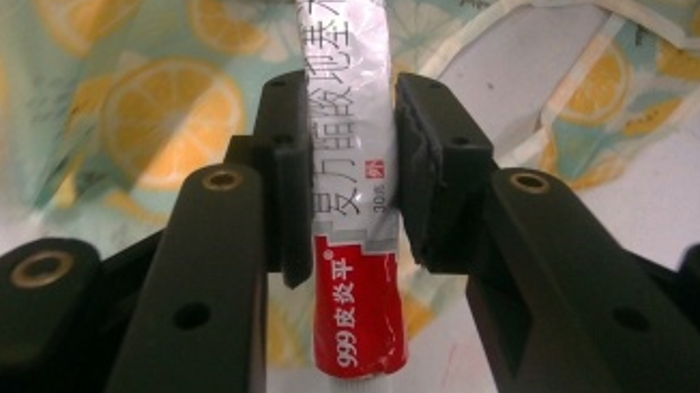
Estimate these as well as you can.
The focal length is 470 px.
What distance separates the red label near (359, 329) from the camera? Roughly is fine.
The camera is 9 cm from the red label near (359, 329).

